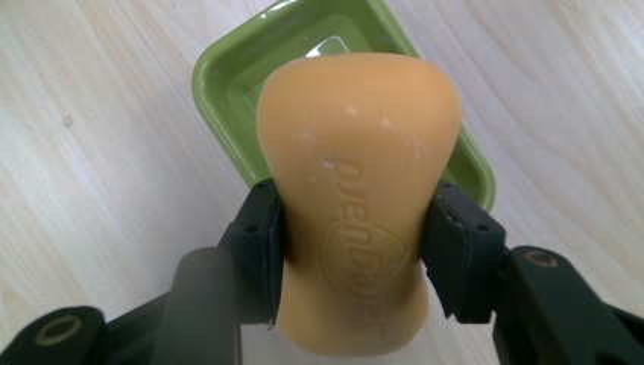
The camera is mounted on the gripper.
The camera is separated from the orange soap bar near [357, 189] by 69 millimeters.
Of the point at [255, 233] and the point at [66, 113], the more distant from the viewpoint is the point at [66, 113].
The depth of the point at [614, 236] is 180 millimeters.
